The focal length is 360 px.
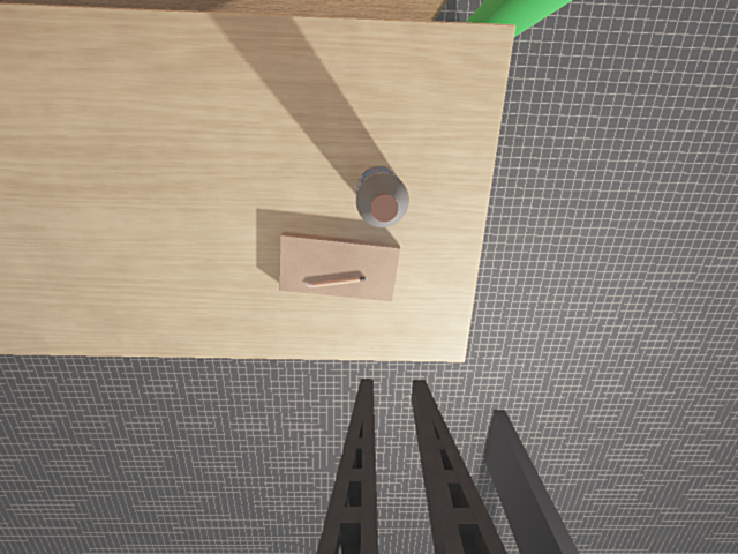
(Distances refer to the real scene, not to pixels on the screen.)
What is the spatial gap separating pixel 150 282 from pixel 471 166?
0.535 meters

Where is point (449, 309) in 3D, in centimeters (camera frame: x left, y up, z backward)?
(-13.6, -5.6, -61.1)

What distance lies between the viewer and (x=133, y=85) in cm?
47.9

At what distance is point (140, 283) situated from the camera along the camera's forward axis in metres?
0.584

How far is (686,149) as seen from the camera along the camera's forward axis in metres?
1.251

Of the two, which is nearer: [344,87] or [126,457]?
[344,87]

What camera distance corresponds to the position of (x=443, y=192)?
1.766ft

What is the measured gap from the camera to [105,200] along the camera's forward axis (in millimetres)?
534

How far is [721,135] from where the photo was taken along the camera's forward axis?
123.7 centimetres

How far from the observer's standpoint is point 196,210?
542mm

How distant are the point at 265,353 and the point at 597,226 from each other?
130.3cm

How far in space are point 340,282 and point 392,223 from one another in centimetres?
15.6

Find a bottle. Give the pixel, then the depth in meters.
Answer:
(381,196), 0.387 meters

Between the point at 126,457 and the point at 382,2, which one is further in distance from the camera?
the point at 126,457

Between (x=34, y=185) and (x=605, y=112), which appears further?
(x=605, y=112)

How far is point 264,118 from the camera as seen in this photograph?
49.7cm

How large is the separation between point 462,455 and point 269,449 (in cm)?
94.4

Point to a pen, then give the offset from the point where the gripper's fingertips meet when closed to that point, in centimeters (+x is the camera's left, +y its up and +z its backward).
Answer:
[337,282], offset (5.7, 2.8, -44.1)

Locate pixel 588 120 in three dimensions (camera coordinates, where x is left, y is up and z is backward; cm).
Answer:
(-74.1, 52.7, -121.2)
